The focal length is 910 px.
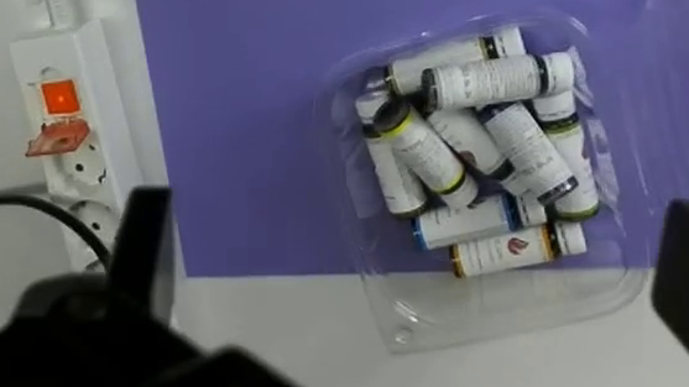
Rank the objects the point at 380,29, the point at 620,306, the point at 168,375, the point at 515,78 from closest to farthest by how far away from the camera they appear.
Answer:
the point at 168,375 < the point at 515,78 < the point at 380,29 < the point at 620,306

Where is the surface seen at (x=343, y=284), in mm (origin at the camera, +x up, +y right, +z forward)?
(-61, -2, 615)

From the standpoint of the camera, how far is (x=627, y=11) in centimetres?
52.0

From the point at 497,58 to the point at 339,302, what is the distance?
0.676 ft

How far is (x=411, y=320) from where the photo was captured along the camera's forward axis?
0.616 meters

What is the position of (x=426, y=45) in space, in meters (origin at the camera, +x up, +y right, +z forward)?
(0.088, 0.047, 0.537)

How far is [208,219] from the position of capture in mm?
606

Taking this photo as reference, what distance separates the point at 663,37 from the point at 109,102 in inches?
13.00

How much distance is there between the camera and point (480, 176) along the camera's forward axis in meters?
0.556

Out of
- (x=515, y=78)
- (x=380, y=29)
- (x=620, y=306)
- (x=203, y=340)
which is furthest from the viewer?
(x=203, y=340)

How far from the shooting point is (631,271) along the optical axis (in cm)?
58.4

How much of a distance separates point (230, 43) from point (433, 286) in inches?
8.06

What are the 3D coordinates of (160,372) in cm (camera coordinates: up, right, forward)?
(-1.9, -2.0, 9.7)

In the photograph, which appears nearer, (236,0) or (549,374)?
(236,0)

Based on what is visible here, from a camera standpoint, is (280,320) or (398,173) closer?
(398,173)

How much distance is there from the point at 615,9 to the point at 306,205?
221 mm

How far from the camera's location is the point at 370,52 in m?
0.545

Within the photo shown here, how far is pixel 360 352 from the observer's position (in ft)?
2.084

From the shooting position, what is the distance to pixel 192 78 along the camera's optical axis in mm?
565

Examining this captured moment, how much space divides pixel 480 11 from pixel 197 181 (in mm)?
211

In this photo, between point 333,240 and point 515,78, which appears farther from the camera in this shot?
point 333,240

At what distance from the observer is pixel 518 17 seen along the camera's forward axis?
0.528 m
